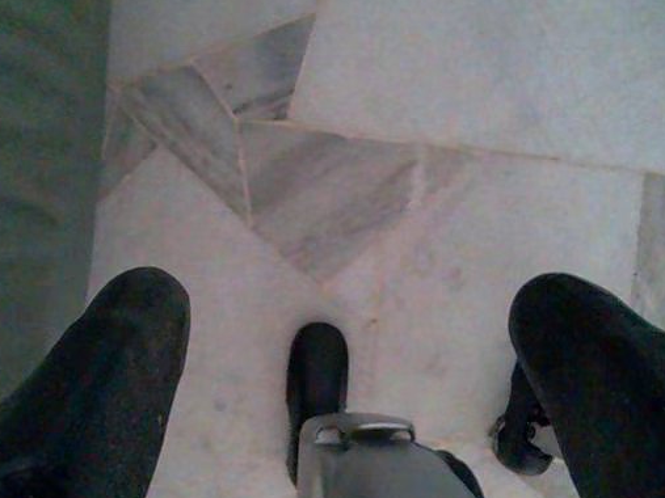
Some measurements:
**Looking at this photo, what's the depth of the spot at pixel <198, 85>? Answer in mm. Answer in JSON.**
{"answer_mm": 629}

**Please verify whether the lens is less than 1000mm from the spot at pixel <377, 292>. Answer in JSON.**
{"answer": true}

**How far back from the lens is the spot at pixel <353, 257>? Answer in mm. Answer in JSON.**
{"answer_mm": 645}

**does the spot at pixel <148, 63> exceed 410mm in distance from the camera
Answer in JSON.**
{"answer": true}

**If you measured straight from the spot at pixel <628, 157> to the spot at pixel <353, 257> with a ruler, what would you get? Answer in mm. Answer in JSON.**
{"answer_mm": 362}

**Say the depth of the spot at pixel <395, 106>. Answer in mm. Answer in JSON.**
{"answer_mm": 644}

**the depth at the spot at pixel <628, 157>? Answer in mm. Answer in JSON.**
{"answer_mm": 667}

